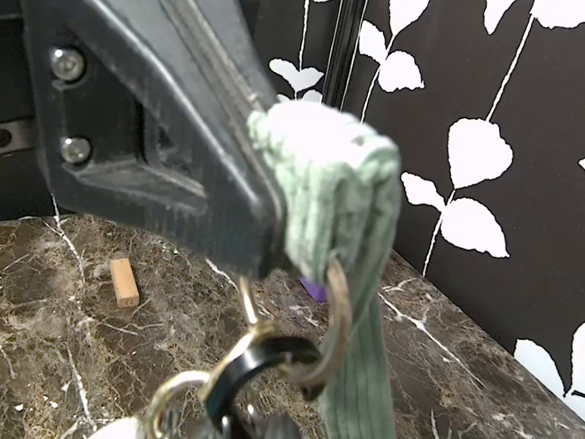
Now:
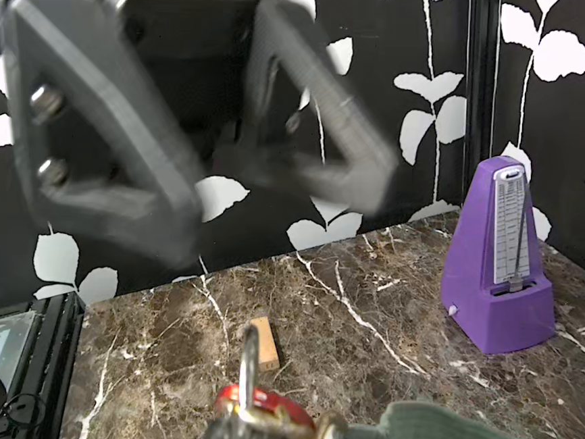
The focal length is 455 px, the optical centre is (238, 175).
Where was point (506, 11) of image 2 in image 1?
[365, 27]
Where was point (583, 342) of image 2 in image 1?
[385, 296]
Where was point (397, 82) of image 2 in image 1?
[272, 65]
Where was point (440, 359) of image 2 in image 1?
[282, 304]
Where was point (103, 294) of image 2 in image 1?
out of view
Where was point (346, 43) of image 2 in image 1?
hidden
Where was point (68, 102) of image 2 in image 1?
moved
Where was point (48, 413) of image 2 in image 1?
out of view
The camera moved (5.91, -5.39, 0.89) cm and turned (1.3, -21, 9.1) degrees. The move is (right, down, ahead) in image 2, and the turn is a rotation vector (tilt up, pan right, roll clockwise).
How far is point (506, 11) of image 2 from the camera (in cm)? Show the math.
Same point in image 1: (365, 27)
Lens distortion: small, but non-square pixels can throw off triangulation
Depth by eye ≈ 65.7 cm
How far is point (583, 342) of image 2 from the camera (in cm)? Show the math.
Same point in image 1: (385, 296)
Lens distortion: small, but non-square pixels can throw off triangulation
Depth by eye ≈ 51.0 cm
